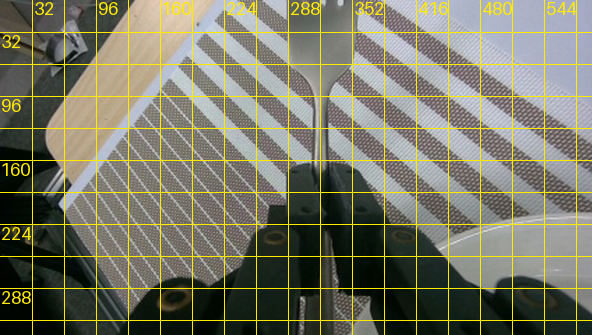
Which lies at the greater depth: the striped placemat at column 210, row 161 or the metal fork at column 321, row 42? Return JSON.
{"estimate": "striped placemat"}
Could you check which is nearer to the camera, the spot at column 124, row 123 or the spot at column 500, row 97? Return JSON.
{"estimate": "spot at column 500, row 97"}
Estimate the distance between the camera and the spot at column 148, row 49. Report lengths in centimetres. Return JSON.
{"estimate_cm": 26.3}
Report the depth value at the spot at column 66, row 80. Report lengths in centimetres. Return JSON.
{"estimate_cm": 128.7}
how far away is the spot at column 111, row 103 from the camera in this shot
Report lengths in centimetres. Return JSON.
{"estimate_cm": 27.3}
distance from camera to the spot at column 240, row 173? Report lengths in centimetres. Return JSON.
{"estimate_cm": 21.7}
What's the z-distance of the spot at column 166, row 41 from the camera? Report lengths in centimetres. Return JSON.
{"estimate_cm": 25.6}
